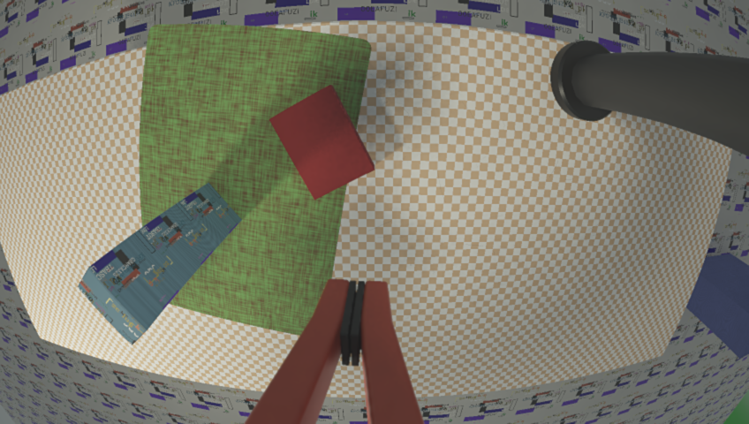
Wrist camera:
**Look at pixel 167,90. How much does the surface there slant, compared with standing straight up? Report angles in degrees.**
90

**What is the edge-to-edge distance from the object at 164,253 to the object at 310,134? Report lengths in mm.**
93

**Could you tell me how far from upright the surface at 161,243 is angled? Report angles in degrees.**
0

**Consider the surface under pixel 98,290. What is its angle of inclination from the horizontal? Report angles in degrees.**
0

